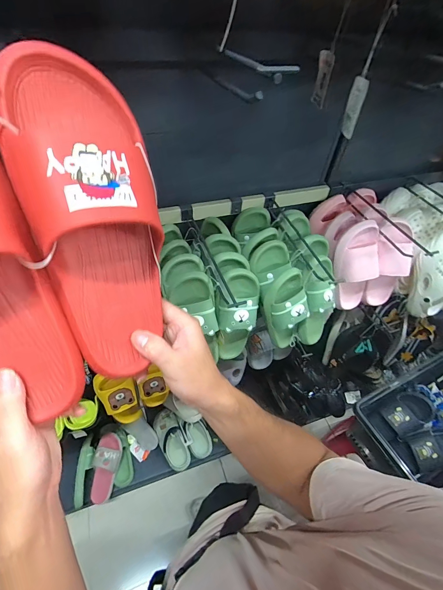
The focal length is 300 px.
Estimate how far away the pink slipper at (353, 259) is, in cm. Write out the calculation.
Opposite edges: (355, 224), (354, 308)
Actual span across the line of sight ≈ 22.6 cm
Span in pixels = √((355 - 354)² + (308 - 224)²) = 84 px
Distance from the camera = focal length · actual span / span in pixels = 300 · 22.6 / 84 = 80.7 cm
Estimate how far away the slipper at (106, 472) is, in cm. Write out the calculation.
Opposite edges: (113, 432), (95, 505)
Actual span across the line of sight ≈ 30.6 cm
Span in pixels = √((113 - 95)² + (505 - 432)²) = 75 px
Distance from the camera = focal length · actual span / span in pixels = 300 · 30.6 / 75 = 122.4 cm
